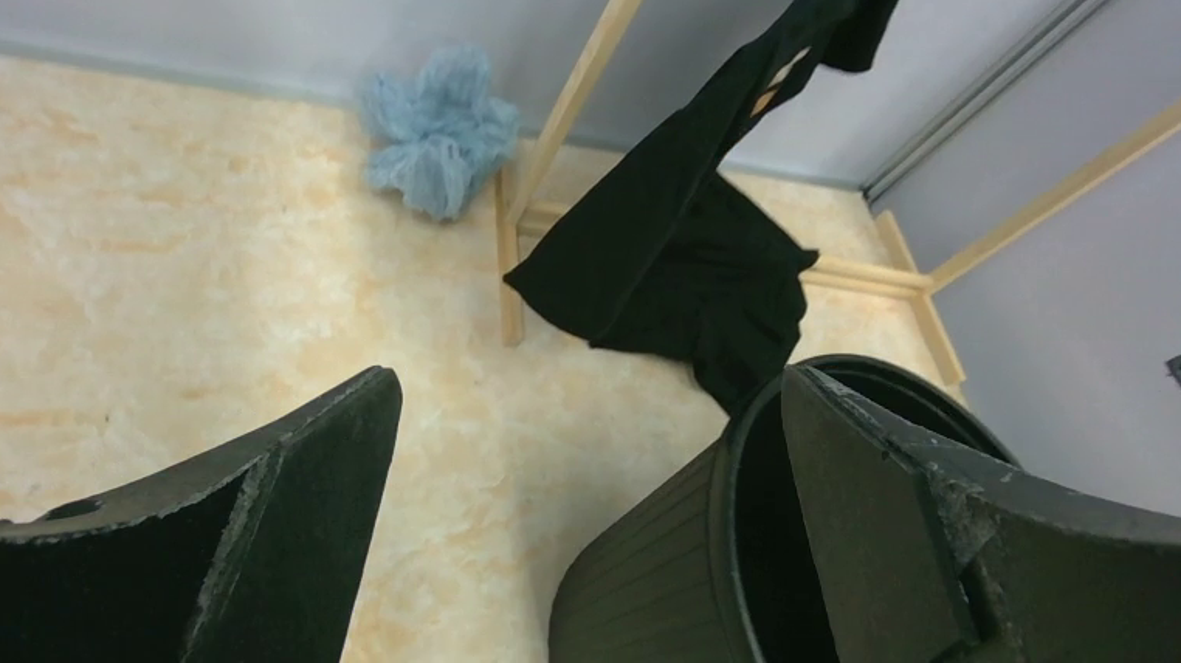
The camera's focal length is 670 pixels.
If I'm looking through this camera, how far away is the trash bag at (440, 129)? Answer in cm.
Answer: about 60.9 cm
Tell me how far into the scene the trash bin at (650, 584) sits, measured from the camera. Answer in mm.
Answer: about 346 mm
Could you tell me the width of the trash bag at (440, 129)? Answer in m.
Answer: about 0.152 m
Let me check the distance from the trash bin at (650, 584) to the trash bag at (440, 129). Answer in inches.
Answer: about 17.0 in
